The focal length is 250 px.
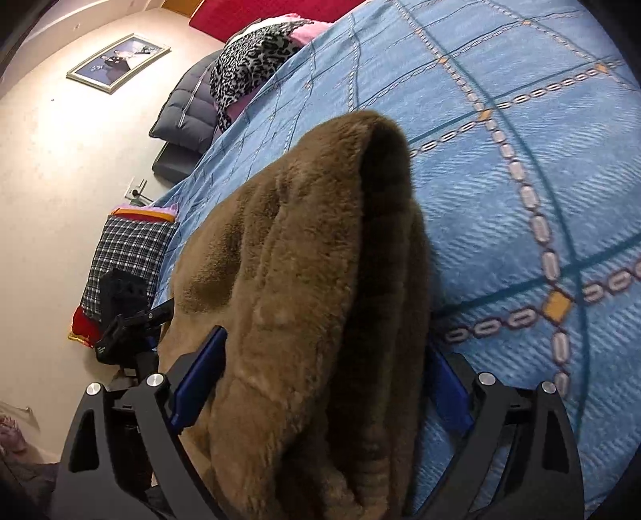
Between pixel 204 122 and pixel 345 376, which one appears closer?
pixel 345 376

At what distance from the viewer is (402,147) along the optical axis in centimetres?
7.4

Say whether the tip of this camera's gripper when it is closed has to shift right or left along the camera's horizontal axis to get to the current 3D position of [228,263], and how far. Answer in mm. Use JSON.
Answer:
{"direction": "left", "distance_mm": 47}

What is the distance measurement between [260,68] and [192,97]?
914 mm

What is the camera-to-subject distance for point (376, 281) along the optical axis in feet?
0.256

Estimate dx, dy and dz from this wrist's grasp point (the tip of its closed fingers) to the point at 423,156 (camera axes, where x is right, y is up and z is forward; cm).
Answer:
(7.1, 10.8, 1.6)

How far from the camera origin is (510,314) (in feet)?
0.244

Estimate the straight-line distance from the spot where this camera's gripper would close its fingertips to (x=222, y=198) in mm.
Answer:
465

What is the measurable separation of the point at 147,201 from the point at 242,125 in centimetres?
96.7

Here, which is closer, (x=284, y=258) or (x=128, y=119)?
(x=284, y=258)

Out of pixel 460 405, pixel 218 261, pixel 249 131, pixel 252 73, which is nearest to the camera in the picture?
pixel 460 405

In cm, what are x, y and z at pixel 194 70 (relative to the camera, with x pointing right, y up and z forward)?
(-105.1, 163.9, 142.5)

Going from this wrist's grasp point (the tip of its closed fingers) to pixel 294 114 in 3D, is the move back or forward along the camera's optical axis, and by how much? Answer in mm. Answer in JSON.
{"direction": "forward", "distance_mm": 266}

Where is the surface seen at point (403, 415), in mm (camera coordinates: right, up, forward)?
(34, -61, 80)

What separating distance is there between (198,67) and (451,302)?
2.483 m

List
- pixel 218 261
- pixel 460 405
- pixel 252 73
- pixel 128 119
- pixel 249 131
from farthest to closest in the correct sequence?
1. pixel 128 119
2. pixel 252 73
3. pixel 249 131
4. pixel 218 261
5. pixel 460 405

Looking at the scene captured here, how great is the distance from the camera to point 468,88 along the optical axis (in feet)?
0.424

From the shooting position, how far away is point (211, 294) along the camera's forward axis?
13.0 centimetres

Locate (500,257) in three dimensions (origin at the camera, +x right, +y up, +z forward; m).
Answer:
(0.079, 0.002, 0.084)

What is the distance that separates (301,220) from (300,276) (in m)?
0.017

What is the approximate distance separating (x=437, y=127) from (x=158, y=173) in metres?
1.634

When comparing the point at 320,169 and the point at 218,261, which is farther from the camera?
the point at 218,261

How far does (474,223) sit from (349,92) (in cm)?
27.8

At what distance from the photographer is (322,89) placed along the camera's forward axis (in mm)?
355

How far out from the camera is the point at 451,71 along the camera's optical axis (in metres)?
0.149

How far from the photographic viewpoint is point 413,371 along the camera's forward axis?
86 mm

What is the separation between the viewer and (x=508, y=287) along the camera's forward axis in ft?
0.256
